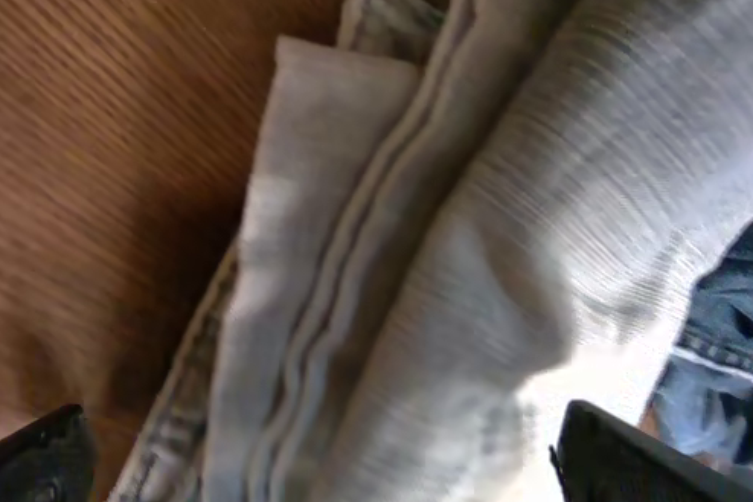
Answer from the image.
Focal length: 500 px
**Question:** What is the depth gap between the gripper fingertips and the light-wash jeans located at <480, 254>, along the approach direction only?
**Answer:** Roughly 0.005 meters.

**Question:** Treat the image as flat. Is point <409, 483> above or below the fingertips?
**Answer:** Below.

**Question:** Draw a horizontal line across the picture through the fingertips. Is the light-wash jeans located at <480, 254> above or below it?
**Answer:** Above.

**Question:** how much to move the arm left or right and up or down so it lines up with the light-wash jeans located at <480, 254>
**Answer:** Right: 0.026 meters, up: 0.035 meters.

